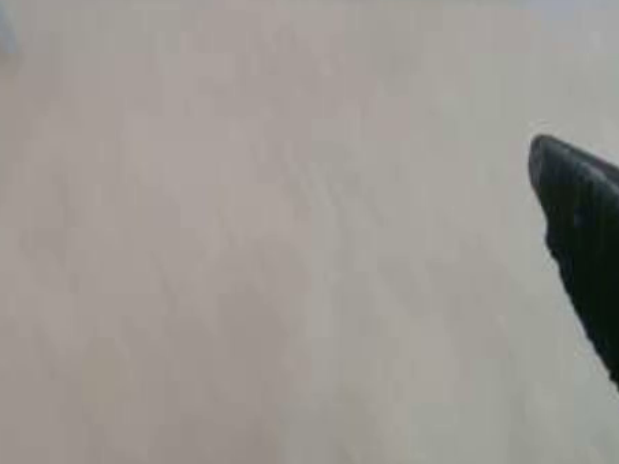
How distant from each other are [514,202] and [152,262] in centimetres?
46.1

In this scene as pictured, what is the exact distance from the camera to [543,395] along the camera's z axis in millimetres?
719

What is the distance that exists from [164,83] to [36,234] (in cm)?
32.9

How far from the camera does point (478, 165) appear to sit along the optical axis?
3.108ft

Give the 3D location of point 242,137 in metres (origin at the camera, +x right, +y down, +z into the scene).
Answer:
(-0.105, -0.110, 1.023)

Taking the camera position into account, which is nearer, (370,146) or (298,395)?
(298,395)

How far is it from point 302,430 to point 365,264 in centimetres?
20.2

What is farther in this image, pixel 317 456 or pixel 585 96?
pixel 585 96

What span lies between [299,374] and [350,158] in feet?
1.007

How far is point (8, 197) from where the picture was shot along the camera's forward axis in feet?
3.174

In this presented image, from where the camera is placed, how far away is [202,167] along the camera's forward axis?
97.9cm

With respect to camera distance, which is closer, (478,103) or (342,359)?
(342,359)

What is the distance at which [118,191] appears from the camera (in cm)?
95.5

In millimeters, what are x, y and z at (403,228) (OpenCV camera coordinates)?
(113, -5, 878)

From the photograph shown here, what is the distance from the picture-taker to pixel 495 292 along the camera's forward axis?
0.803m

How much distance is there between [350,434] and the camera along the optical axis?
694 millimetres

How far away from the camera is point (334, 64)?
1.133 m

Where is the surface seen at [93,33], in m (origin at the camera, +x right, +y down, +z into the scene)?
(-0.433, -0.300, 1.273)

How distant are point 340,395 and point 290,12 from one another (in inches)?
27.26

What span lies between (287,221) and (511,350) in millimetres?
294

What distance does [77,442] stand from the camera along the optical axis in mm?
696
